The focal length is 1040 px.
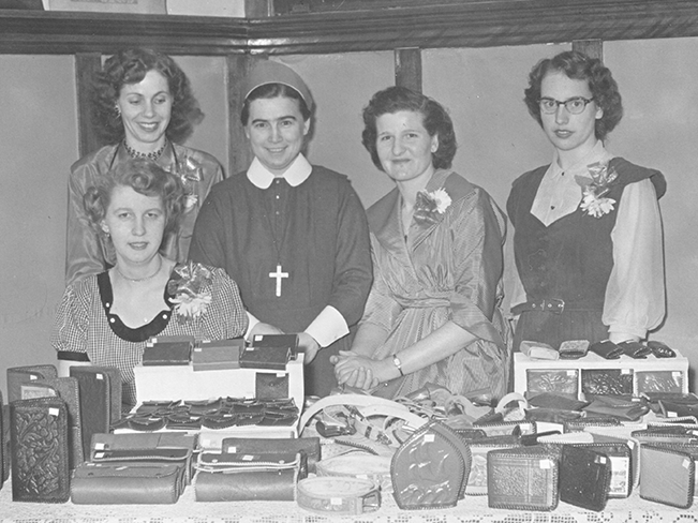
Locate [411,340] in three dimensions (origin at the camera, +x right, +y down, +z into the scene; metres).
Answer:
(0.23, 0.29, 3.83)

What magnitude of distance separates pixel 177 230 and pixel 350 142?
102cm

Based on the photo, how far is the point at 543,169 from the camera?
428 cm

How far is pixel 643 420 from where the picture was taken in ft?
9.00

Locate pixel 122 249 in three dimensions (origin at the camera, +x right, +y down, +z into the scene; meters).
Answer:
(-0.75, -0.04, 3.44)

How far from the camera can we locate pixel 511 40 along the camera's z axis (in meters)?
4.56

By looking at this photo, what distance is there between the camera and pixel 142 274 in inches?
137

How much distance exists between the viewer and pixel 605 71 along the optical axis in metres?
4.03

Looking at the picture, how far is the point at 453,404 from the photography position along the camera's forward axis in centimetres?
298

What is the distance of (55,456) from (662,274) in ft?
7.91

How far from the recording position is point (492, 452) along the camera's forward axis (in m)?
2.40

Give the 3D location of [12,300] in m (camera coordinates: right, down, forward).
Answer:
(-1.46, 0.17, 4.51)

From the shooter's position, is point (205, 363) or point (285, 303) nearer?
point (205, 363)

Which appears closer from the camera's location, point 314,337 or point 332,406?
point 332,406

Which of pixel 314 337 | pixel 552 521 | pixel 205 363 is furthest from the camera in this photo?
pixel 314 337

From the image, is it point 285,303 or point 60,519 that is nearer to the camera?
point 60,519

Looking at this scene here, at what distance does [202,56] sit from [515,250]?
5.76ft

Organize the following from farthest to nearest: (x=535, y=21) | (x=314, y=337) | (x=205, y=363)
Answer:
1. (x=535, y=21)
2. (x=314, y=337)
3. (x=205, y=363)

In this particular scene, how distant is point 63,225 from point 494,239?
1971 mm

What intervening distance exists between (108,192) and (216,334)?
1.95ft

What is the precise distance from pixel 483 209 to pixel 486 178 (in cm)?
85

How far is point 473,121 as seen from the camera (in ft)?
15.3

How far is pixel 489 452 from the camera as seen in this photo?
242cm
